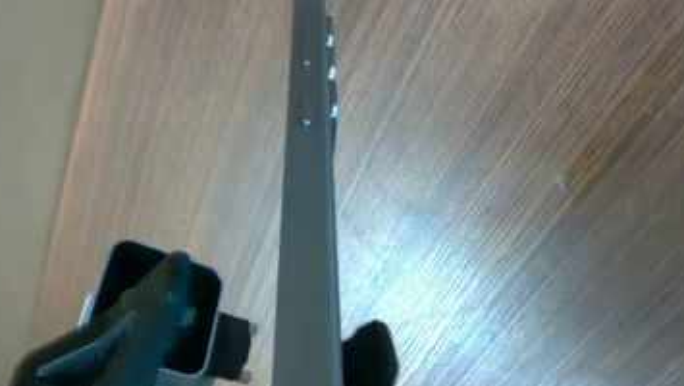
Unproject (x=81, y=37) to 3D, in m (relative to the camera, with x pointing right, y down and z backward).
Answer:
(-0.222, -0.132, -0.524)

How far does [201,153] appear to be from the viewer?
46.9 cm

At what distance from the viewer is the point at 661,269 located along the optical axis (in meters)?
0.284

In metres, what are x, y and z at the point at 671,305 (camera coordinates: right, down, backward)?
(0.146, 0.050, -0.283)

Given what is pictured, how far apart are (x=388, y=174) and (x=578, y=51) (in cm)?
12.3

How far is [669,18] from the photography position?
0.875ft

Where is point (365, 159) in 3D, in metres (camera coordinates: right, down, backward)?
(0.013, -0.020, -0.375)

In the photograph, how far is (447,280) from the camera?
1.158 ft

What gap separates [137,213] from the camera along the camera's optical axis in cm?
54.0

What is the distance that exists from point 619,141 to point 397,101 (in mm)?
119

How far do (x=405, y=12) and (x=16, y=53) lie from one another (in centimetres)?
32.9

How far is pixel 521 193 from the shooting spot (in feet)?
1.044

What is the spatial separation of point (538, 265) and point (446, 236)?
0.053 meters

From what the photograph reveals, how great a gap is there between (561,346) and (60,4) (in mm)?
439

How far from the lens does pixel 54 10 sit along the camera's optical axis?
491 millimetres

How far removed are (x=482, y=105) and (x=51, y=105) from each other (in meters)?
0.398

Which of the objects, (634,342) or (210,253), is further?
(210,253)

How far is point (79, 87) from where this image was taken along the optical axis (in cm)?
55.5

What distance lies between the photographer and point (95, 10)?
20.37 inches

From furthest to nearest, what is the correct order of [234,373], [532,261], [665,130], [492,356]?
[492,356] → [532,261] → [665,130] → [234,373]

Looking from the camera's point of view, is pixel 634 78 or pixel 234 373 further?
pixel 634 78

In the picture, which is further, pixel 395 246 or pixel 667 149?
pixel 395 246

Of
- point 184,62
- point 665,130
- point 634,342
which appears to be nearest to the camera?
point 665,130
